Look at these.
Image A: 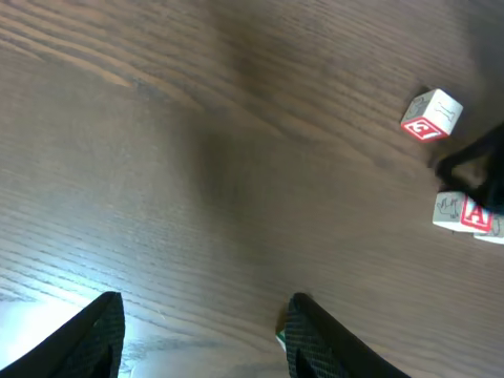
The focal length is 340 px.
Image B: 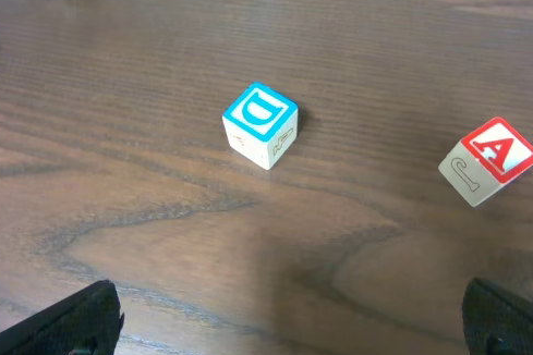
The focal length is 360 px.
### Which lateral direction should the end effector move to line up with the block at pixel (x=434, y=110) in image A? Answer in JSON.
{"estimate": "right"}

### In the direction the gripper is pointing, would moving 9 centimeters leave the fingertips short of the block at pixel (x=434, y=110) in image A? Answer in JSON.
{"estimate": true}

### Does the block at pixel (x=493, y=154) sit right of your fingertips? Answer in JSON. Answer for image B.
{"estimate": true}

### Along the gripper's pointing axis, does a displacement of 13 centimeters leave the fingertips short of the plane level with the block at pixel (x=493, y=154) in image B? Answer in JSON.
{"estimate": false}

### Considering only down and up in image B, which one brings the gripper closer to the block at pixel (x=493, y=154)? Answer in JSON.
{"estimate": "up"}

